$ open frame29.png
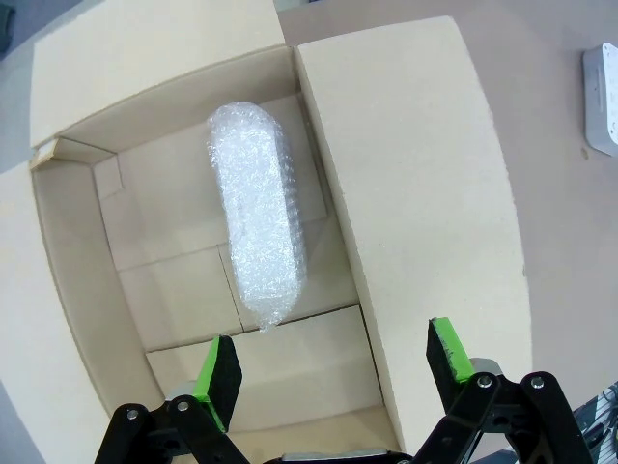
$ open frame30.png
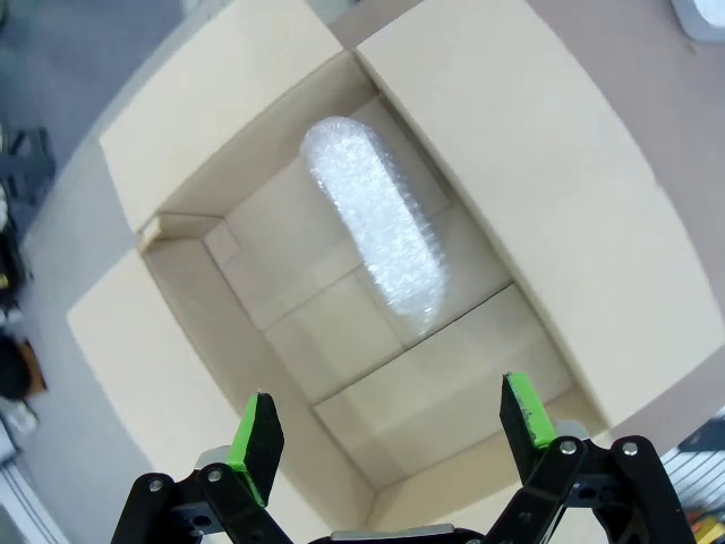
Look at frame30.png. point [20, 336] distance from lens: 70in
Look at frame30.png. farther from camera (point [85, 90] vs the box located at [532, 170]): point [85, 90]
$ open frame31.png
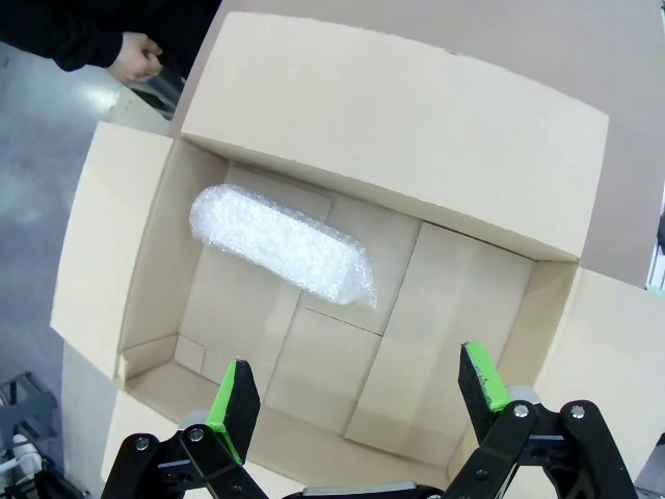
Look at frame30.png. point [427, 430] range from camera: 16in
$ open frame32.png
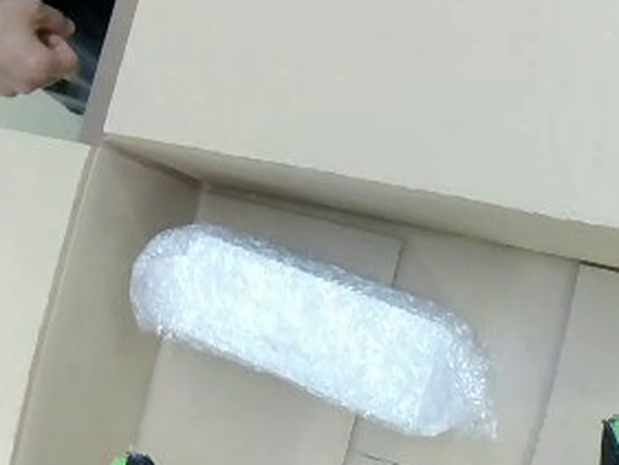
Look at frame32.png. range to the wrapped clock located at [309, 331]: 14in
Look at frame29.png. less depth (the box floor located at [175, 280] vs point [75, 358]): point [75, 358]
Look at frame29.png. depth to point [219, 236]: 13in
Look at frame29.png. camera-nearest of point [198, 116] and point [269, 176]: point [269, 176]
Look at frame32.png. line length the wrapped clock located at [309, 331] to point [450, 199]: 3in
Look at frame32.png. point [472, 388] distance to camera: 13in
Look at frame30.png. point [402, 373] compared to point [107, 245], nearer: point [402, 373]
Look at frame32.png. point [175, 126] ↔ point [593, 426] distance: 10in
